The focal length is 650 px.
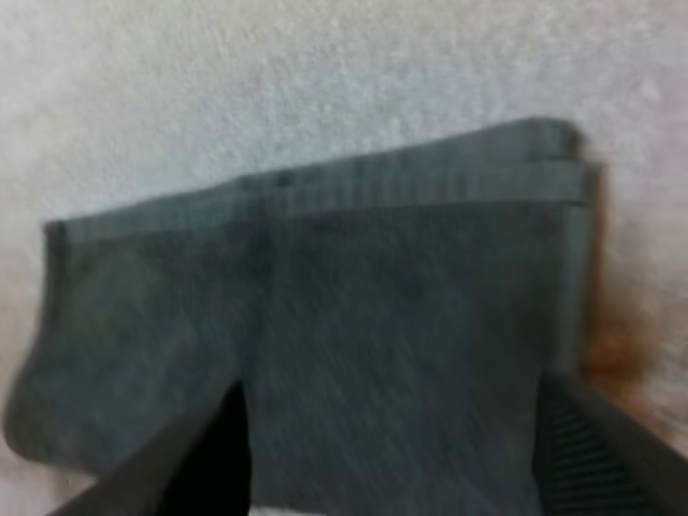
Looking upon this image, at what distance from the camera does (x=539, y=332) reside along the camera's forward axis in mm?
225

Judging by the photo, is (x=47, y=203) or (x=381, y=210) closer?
(x=381, y=210)

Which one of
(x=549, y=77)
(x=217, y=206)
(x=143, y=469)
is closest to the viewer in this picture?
(x=143, y=469)

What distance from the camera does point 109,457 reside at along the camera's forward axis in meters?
0.34

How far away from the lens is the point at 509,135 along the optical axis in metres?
0.24

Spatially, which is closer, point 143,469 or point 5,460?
point 143,469

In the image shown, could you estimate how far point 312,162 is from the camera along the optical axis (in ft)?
0.96

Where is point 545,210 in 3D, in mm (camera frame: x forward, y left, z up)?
(232, -68, 21)

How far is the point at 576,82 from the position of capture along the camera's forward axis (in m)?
0.23

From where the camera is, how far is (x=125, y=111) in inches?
14.46

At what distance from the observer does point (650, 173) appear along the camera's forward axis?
8.49 inches

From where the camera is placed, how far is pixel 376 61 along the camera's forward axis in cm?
28.0

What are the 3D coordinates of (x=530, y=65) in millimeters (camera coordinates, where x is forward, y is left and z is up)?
(243, -66, 75)

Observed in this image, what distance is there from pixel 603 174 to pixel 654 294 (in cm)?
4.3

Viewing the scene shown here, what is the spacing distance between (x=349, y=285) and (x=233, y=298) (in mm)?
65

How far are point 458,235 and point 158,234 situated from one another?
0.550 ft

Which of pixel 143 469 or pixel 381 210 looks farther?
pixel 381 210

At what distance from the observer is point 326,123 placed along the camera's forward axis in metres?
0.29

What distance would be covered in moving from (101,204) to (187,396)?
0.13 m

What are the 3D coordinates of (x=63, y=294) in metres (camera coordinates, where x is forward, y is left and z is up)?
(0.375, 0.164, -0.015)

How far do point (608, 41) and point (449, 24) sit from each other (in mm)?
64

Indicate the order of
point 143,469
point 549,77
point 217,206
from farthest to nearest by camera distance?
point 217,206
point 549,77
point 143,469

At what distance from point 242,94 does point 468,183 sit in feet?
0.43
